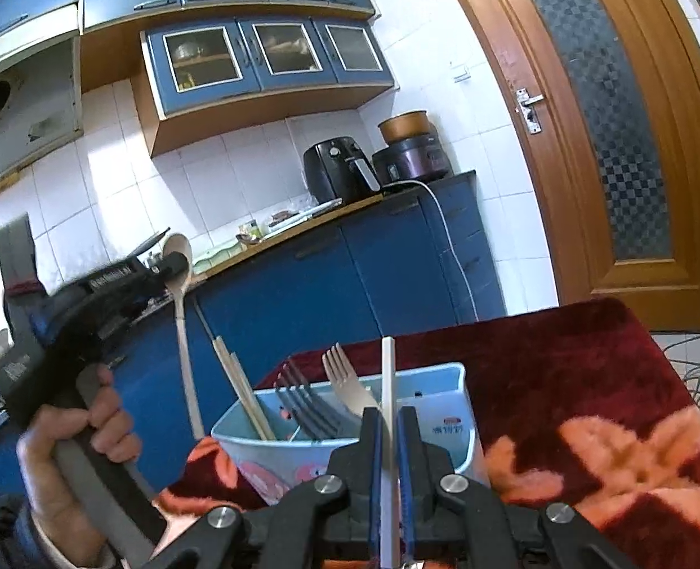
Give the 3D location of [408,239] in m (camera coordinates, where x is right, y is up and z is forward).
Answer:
(0.199, 0.156, 1.177)

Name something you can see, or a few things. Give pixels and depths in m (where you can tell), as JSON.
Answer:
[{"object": "black air fryer", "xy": [339, 170], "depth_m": 1.242}, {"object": "wooden door", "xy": [593, 125], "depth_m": 0.904}, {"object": "pale spoon", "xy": [182, 311]}, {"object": "blanket", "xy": [610, 446], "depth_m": 0.180}, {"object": "pale fork", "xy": [348, 384], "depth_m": 0.219}, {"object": "slim white handle", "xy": [387, 384], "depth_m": 0.132}]

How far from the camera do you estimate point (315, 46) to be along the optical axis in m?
1.203

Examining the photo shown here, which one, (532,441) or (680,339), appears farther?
(680,339)

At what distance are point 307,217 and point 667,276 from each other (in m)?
1.317

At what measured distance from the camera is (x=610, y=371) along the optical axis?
0.826ft

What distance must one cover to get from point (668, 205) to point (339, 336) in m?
1.239

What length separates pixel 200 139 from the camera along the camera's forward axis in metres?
1.215

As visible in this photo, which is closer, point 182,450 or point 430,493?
point 430,493

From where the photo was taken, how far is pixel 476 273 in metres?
1.418

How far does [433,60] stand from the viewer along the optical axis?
129.3 centimetres

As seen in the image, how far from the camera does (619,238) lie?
99.5 cm

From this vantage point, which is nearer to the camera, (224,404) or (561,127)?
(224,404)

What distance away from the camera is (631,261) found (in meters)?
0.987

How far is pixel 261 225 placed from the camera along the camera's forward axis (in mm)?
1367

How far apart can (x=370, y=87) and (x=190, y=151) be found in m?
0.836

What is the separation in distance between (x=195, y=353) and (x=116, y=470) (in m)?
0.647

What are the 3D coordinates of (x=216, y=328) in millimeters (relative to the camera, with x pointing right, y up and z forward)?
(-318, -97, 774)
